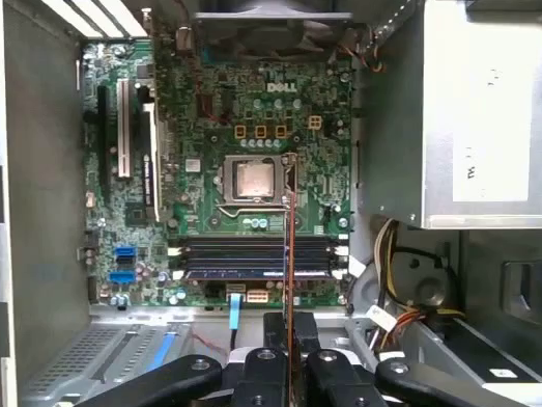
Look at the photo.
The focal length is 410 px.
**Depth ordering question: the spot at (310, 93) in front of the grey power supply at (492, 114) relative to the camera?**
No

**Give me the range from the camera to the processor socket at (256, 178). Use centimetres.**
37.3 centimetres or so.

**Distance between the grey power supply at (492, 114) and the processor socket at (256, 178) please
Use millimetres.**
Approximately 197 millimetres.

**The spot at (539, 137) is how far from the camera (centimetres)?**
It's about 23.8 centimetres away.

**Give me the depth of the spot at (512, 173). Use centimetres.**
23.9 centimetres, roughly.

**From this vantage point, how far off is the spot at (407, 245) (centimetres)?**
Around 39.7 centimetres.

